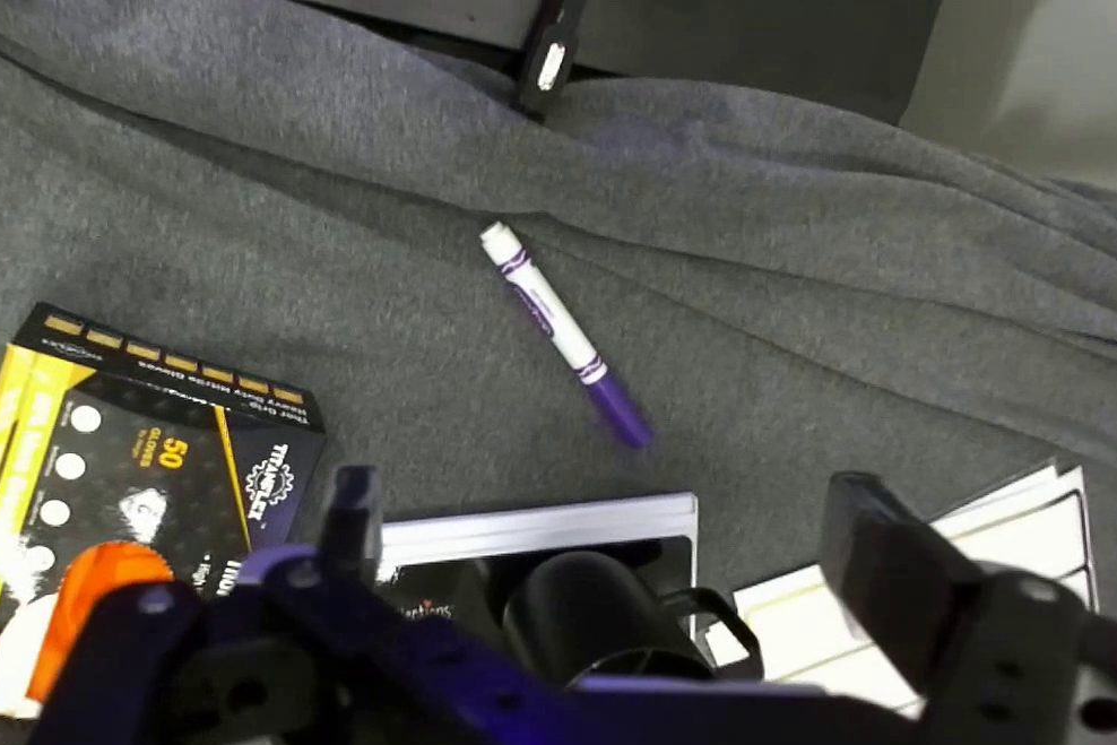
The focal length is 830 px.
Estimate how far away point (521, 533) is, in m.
0.43
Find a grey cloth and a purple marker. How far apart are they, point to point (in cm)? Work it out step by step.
Grey cloth: pixel (865, 303), depth ≈ 43.6 cm
Purple marker: pixel (503, 247), depth ≈ 40.0 cm
Gap across the image ≈ 19.3 cm
Depth gap = 43.6 − 40.0 = 3.6 cm
Distance = √(gap across the image² + depth gap²) = √(19.3² + 3.6²) = 19.6 cm
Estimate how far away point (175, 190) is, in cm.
37.7
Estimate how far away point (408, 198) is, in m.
0.40
